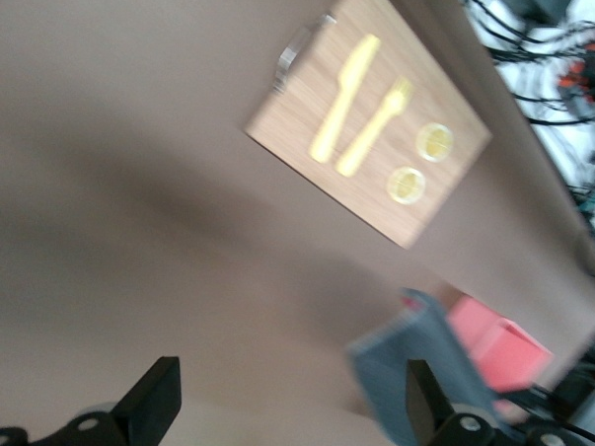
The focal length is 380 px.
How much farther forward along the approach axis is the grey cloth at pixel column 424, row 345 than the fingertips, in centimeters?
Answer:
18.6
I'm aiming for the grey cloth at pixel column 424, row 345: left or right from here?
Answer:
right
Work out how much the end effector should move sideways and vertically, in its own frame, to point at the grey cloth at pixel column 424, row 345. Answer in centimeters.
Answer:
10.9 to the right / 7.0 down
